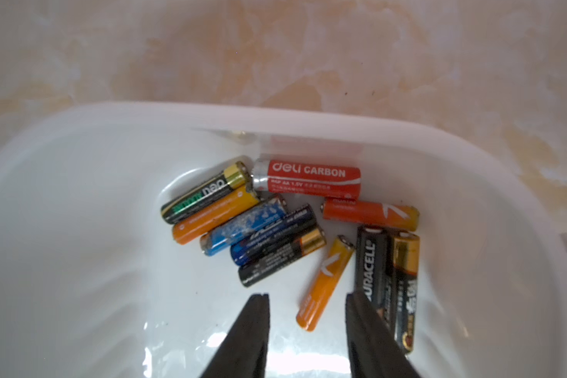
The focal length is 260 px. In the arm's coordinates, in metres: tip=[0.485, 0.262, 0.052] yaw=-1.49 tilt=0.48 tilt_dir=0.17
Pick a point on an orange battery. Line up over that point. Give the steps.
Orange battery: at (341, 251)
Going straight down, the gripper lands at: (308, 276)
Gap right in the image ≈ 0.016 m
Gap up in the image ≈ 0.014 m
Image right, in the arm's axes = (cos(yaw), sin(yaw)) = (cos(-1.49), sin(-1.49)) = (0.081, -0.997)
Image up, in the arm's axes = (-sin(yaw), cos(yaw)) = (0.997, 0.081)
Move = gap right × image right + gap up × image up = 0.016 × (0.081, -0.997) + 0.014 × (0.997, 0.081) = (0.015, -0.015) m
Goal = tip + move = (0.485, 0.262) + (0.015, -0.015) = (0.500, 0.247) m
Distance to move = √(0.015² + (-0.015)²) = 0.021 m
Already lined up (within 0.02 m)? 0.021 ≥ 0.02, so no
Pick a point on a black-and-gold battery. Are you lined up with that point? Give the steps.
Black-and-gold battery: at (234, 177)
Going straight down, the gripper lands at: (308, 276)
Gap right in the image ≈ -0.034 m
Gap up in the image ≈ 0.046 m
Image right, in the arm's axes = (cos(yaw), sin(yaw)) = (cos(-1.49), sin(-1.49)) = (0.081, -0.997)
Image up, in the arm's axes = (-sin(yaw), cos(yaw)) = (0.997, 0.081)
Move = gap right × image right + gap up × image up = -0.034 × (0.081, -0.997) + 0.046 × (0.997, 0.081) = (0.043, 0.038) m
Goal = tip + move = (0.485, 0.262) + (0.043, 0.038) = (0.528, 0.300) m
Distance to move = √(0.043² + 0.038²) = 0.057 m
Lined up (within 0.02 m)? 0.057 ≥ 0.02, so no
